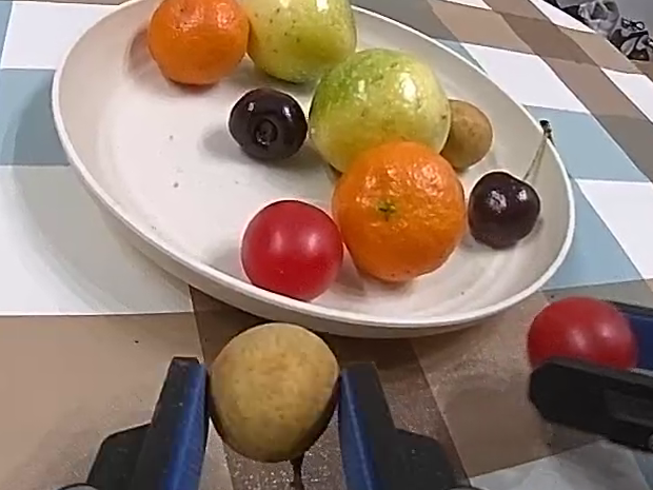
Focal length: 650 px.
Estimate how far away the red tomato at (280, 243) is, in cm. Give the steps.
Real span ≈ 2.8 cm
Edge pixels: (245, 232), (341, 264)
Span in the image = √((341 - 245)² + (264 - 232)²) = 101 px
Distance from the camera = focal length × real span / span in the image = 650 × 2.8 / 101 = 18.0 cm
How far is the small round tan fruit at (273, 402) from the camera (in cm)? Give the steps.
Real span ≈ 2.6 cm
Edge pixels: (273, 324), (273, 462)
Span in the image = 462 - 324 = 138 px
Distance from the camera = focal length × real span / span in the image = 650 × 2.6 / 138 = 12.2 cm
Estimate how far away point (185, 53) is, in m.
0.245
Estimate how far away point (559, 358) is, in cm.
15.0
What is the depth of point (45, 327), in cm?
16.8
